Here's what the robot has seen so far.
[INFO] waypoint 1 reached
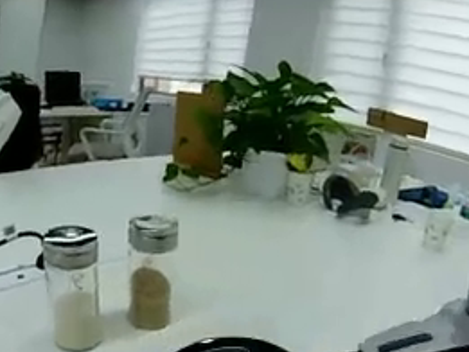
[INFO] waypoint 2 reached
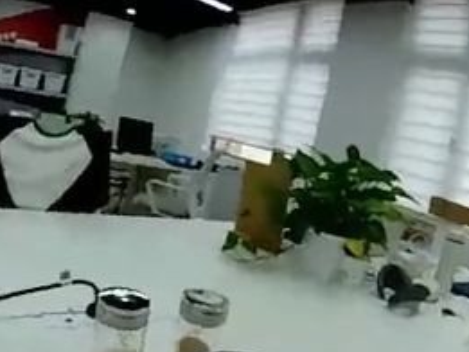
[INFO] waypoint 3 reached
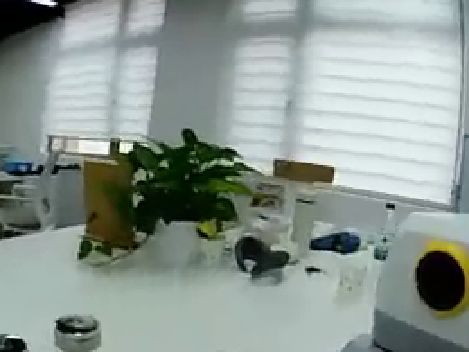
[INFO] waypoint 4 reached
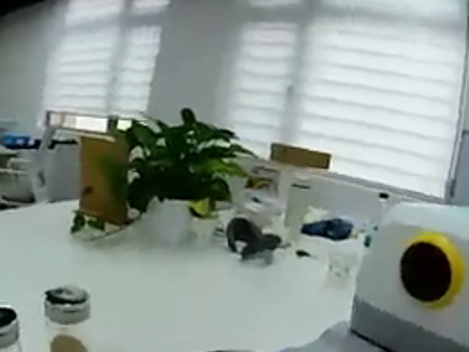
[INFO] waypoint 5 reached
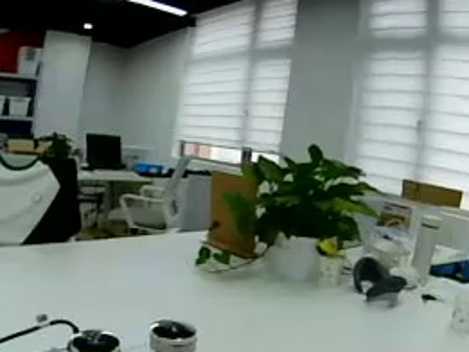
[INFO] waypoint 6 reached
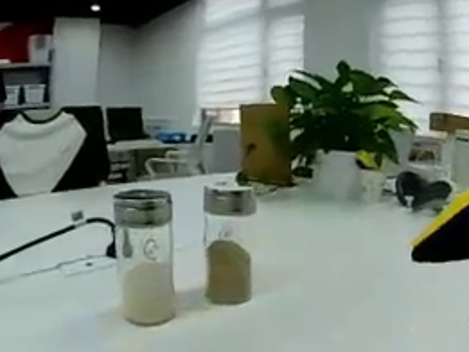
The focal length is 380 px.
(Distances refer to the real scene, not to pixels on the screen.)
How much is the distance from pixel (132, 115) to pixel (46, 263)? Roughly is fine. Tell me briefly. It comes to 3.1 m.
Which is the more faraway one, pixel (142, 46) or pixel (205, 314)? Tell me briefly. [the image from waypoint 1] Pixel (142, 46) is the more distant one.
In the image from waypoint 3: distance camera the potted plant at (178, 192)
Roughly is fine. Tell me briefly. Its depth is about 1.0 m.
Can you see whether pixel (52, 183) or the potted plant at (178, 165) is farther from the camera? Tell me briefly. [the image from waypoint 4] It would be pixel (52, 183).
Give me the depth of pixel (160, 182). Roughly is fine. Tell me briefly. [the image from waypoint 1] Estimated at 1.0 m.
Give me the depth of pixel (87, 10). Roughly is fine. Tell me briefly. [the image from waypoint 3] Roughly 3.7 m.
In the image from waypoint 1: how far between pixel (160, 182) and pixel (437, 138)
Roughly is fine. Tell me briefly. Around 1.9 m.
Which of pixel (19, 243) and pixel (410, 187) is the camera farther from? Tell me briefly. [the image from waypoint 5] Farther: pixel (410, 187)
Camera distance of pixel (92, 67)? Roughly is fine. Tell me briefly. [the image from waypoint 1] Approximately 5.0 m.
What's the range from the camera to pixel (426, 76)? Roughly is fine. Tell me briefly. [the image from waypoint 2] The depth is 2.5 m.
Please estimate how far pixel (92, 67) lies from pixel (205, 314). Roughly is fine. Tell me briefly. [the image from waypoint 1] My estimate is 5.3 m.
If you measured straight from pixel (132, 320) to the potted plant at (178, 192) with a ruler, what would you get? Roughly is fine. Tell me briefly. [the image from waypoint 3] approx 0.4 m
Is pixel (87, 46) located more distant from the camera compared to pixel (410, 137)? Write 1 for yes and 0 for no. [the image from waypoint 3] 1
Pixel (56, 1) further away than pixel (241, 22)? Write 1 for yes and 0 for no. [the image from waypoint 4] 1
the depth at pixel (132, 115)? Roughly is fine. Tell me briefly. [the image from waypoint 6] Maybe 3.5 m.
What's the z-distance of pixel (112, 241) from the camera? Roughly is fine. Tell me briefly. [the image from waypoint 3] The camera is 1.1 m from pixel (112, 241).
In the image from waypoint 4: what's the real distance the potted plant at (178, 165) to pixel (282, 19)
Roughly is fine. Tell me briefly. About 2.1 m apart.
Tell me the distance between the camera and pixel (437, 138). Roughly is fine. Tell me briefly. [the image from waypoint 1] Maybe 2.2 m.
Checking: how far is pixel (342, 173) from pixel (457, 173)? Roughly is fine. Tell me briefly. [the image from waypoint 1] The distance is about 1.3 m.
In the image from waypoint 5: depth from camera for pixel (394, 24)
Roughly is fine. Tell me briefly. About 2.5 m.
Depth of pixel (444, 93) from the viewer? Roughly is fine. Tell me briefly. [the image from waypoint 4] Roughly 2.1 m from the viewpoint.
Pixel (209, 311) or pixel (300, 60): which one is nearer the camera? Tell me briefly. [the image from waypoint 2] Pixel (209, 311).
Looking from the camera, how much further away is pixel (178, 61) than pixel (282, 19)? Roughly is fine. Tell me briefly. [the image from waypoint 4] 0.4 m.
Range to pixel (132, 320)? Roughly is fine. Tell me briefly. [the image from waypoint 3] Around 0.6 m.
